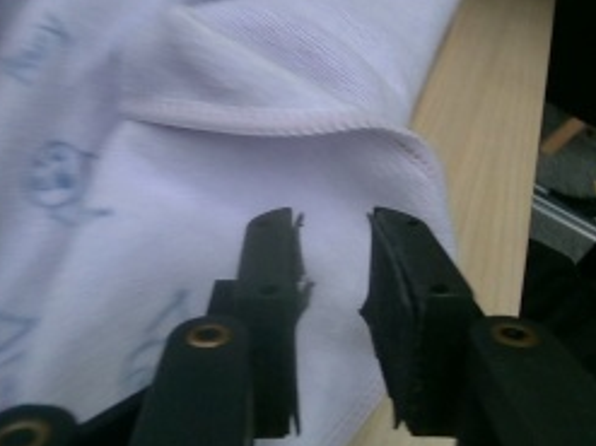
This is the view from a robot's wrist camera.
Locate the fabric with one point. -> (73, 112)
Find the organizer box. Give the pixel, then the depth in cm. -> The camera can't see the organizer box from here.
